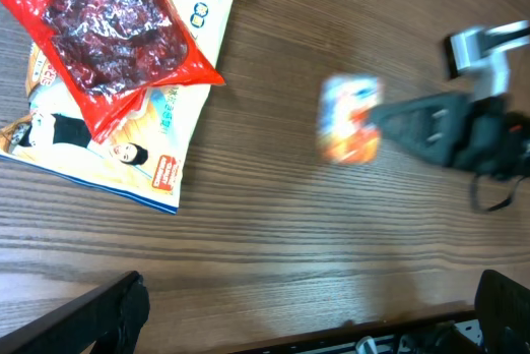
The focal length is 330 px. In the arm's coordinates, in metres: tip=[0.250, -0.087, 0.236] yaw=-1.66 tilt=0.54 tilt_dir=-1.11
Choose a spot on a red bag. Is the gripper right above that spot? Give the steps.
Red bag: pixel (110, 34)
Where the gripper would land: (190, 163)
Gap right in the image ≈ -0.054 m
Gap up in the image ≈ 0.101 m
Image right, in the arm's axes = (cos(yaw), sin(yaw)) = (cos(-1.66), sin(-1.66)) = (-0.089, -0.996)
Image up, in the arm's axes = (-sin(yaw), cos(yaw)) = (0.996, -0.089)
Move = gap right × image right + gap up × image up = -0.054 × (-0.089, -0.996) + 0.101 × (0.996, -0.089) = (0.105, 0.045) m
Target = tip + move = (0.250, -0.087) + (0.105, 0.045) = (0.355, -0.042) m
Length of the move = √(0.105² + 0.045²) = 0.114 m
Lined up (within 0.02 m)? 0.114 ≥ 0.02, so no
